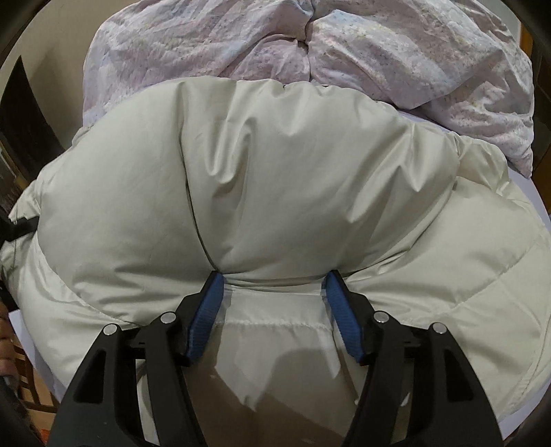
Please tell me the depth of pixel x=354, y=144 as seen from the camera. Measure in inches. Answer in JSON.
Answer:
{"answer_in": 3.6}
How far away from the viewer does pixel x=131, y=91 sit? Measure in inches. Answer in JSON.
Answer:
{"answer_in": 9.8}
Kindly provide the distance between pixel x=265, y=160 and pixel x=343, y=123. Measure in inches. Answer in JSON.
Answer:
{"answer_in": 1.7}
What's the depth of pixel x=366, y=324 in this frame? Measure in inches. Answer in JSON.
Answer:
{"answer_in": 2.8}
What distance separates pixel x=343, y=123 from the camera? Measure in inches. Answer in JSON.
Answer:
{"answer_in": 3.6}
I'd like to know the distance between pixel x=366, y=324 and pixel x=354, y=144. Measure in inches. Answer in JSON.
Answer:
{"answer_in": 3.2}
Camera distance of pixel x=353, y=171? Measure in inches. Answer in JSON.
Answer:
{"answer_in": 3.6}
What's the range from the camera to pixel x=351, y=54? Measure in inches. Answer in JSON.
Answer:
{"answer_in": 8.5}
